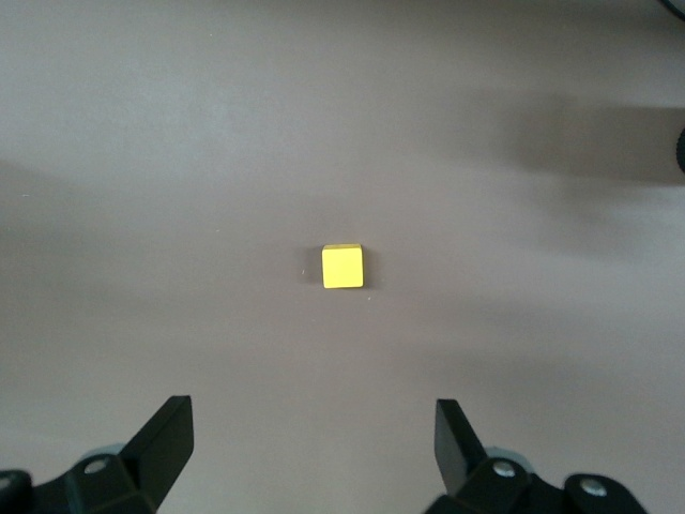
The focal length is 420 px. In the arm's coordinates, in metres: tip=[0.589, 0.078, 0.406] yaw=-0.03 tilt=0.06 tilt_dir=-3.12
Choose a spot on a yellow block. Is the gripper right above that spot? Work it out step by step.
Yellow block: at (340, 259)
Where the gripper would land: (351, 271)
Error right in the picture ≈ -0.013 m
Error up in the picture ≈ 0.016 m
Picture right, in the arm's axes = (cos(yaw), sin(yaw)) = (cos(-0.03), sin(-0.03)) = (1.000, -0.030)
Picture up, in the arm's axes = (-sin(yaw), cos(yaw)) = (0.030, 1.000)
Move = error right × picture right + error up × picture up = -0.013 × (1.000, -0.030) + 0.016 × (0.030, 1.000) = (-0.013, 0.016) m
Goal = tip + move = (0.589, 0.078) + (-0.013, 0.016) = (0.576, 0.094) m
Length of the move = √((-0.013)² + 0.016²) = 0.021 m
Lined up (within 0.02 m)? 0.021 ≥ 0.02, so no
